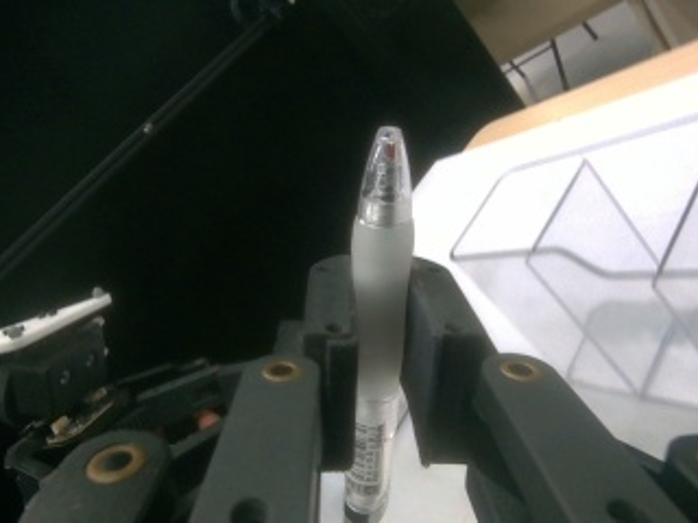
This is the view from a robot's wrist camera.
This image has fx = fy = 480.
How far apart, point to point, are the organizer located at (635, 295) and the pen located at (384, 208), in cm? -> 12.6 centimetres.
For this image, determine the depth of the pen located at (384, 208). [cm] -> 8.3 centimetres.
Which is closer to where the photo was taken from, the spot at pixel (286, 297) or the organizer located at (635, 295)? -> The organizer located at (635, 295).
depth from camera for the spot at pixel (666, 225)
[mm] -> 213 millimetres.
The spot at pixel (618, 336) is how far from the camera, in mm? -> 193 millimetres.
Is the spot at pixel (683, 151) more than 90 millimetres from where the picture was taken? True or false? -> True.
